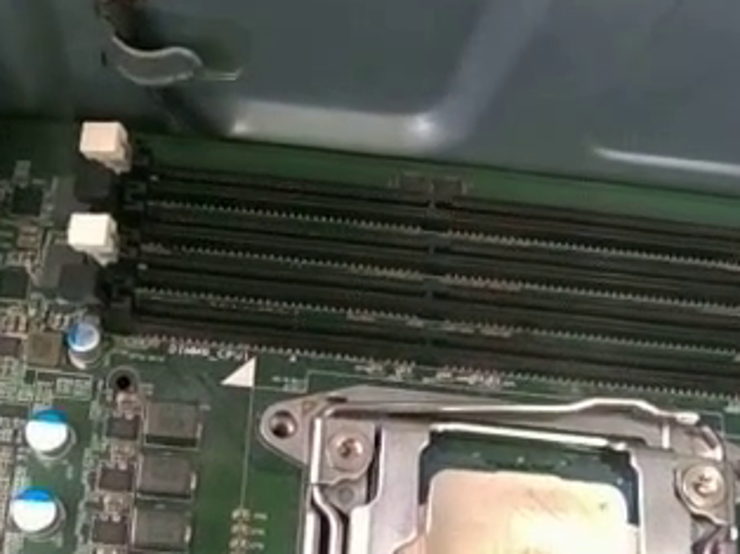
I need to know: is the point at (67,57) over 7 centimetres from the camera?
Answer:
Yes.
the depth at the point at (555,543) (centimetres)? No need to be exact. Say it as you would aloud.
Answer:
Eighteen centimetres.
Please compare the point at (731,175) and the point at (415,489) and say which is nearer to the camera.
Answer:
The point at (415,489).
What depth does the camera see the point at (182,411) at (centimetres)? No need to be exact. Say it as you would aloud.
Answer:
Seventeen centimetres.
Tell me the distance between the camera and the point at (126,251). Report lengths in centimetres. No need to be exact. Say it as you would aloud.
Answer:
Eighteen centimetres.
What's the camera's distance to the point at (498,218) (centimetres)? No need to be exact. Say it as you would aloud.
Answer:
Twenty-one centimetres.
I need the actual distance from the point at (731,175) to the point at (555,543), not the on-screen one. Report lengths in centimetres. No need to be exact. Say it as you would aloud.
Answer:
Nine centimetres.
